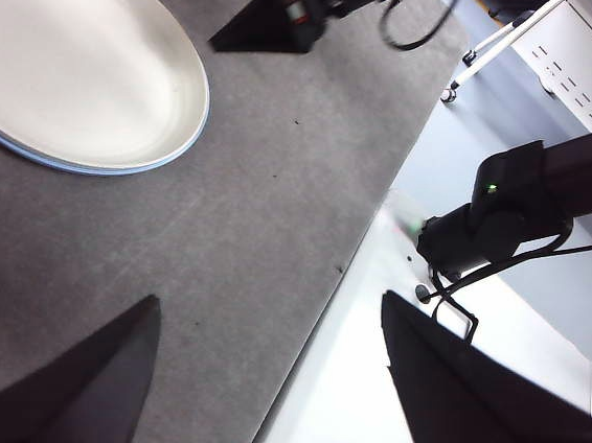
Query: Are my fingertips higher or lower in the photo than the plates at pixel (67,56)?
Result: Lower
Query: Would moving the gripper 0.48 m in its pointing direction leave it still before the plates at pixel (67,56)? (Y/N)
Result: N
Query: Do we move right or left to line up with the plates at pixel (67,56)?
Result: Left
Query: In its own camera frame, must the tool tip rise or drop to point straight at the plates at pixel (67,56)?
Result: Up
